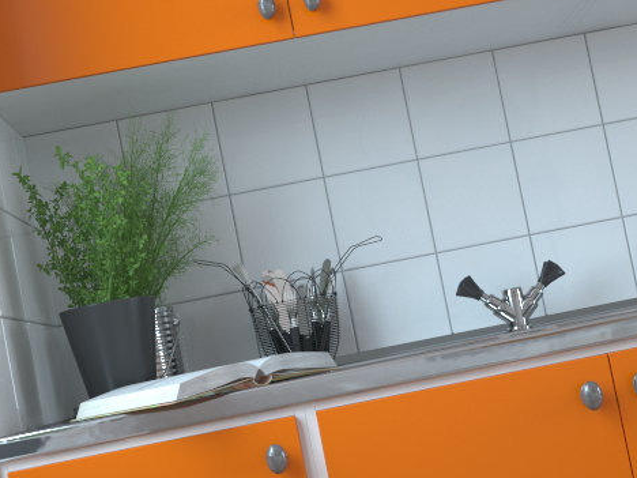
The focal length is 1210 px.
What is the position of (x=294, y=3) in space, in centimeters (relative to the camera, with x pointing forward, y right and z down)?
(202, -4, -39)

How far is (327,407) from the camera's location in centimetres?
165

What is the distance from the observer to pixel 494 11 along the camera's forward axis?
2.10 meters

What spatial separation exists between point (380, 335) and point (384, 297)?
0.07 m

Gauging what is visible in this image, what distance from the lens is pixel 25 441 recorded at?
5.32 ft

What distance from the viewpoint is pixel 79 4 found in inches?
78.9

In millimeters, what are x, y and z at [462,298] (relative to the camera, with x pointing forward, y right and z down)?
(2338, 279, 117)

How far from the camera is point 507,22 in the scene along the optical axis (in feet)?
7.20

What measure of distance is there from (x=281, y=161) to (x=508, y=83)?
1.55 ft

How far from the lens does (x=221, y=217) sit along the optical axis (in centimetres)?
234

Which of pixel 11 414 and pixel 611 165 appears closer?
pixel 11 414

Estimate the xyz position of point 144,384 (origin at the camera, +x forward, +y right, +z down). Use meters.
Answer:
(1.71, -0.25, 0.21)

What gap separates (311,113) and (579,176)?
54 cm

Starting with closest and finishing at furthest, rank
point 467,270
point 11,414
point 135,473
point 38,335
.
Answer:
point 135,473
point 11,414
point 38,335
point 467,270

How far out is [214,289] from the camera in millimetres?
2323

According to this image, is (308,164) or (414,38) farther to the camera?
(308,164)

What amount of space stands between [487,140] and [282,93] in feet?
1.35

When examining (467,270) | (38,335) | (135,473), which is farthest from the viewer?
(467,270)

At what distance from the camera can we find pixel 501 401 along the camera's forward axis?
1652mm

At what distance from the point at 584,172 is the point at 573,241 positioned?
5.5 inches

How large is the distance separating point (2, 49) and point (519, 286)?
3.46 feet

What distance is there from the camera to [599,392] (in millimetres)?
1630

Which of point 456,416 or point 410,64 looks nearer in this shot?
point 456,416
